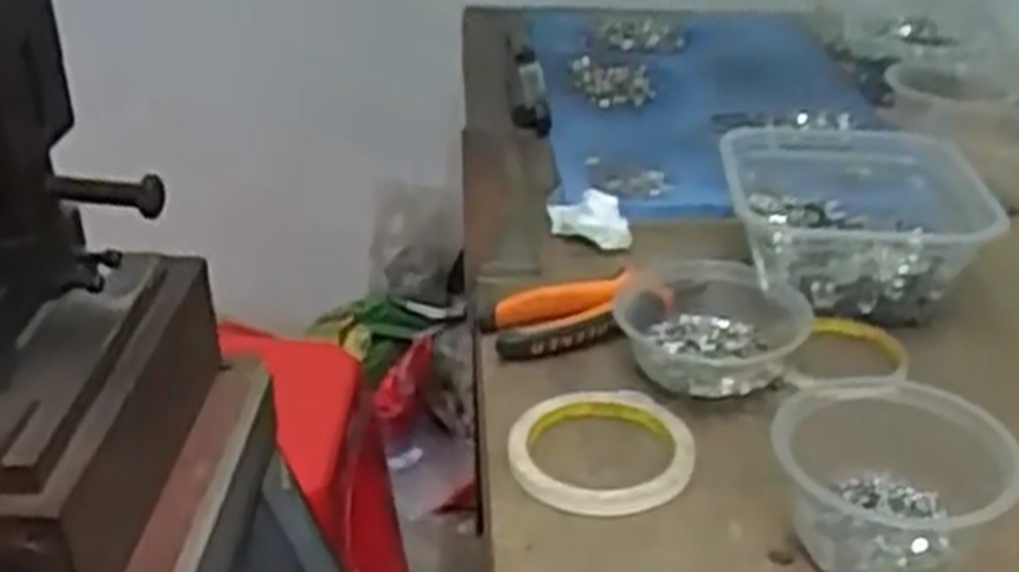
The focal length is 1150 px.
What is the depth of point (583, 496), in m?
0.612
